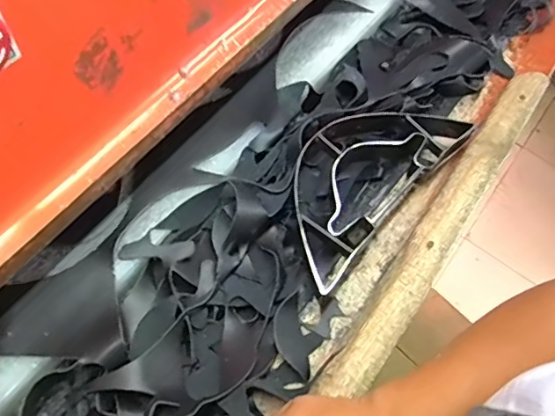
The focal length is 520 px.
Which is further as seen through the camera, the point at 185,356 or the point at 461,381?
the point at 185,356

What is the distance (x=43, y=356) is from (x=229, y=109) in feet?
1.002

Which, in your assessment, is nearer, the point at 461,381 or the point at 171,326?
the point at 461,381

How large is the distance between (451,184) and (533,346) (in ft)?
0.723

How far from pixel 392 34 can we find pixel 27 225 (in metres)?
0.513

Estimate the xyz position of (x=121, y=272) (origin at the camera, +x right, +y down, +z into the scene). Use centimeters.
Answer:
(-14.1, 5.8, 46.7)

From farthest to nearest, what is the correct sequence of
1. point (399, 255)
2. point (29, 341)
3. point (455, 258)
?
point (455, 258) > point (399, 255) > point (29, 341)

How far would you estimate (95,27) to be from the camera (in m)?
0.374

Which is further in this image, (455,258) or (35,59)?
(455,258)

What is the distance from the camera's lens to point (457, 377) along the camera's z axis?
36.0cm

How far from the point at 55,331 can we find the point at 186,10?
0.292 m

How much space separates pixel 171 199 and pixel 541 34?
53.8 cm

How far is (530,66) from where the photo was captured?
67.4cm

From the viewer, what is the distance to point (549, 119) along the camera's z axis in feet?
6.412

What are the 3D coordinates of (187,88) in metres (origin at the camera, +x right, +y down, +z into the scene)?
(-0.084, -0.112, 0.494)

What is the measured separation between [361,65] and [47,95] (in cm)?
38.1

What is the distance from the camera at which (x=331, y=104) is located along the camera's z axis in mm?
580

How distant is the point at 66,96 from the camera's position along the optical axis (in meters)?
0.389

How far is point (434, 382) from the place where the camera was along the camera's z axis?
0.364 metres

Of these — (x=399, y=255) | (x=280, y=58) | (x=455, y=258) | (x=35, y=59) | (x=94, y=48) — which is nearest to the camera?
(x=35, y=59)

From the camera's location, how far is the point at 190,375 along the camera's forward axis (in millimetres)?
447

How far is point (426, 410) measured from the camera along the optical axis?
13.66 inches

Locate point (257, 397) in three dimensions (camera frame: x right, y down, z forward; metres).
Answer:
(-0.018, 0.166, 0.443)
